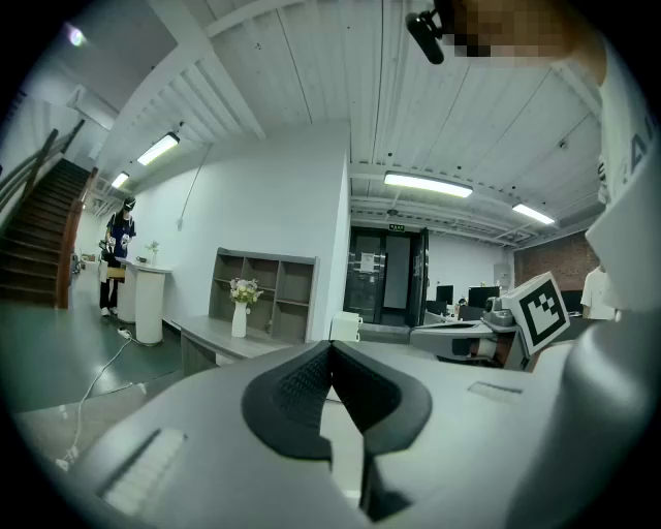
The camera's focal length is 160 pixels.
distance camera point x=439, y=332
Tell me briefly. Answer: Maybe 0.15 meters.
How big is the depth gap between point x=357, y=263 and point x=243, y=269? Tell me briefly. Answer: Roughly 2.61 meters farther from the camera.
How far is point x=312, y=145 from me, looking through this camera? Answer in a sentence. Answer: It's 1.33 meters away.
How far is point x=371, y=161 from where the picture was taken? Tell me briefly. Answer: 1.95 meters.
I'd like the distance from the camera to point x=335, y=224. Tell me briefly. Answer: Estimated at 1.17 meters.
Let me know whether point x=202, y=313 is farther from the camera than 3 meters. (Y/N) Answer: N
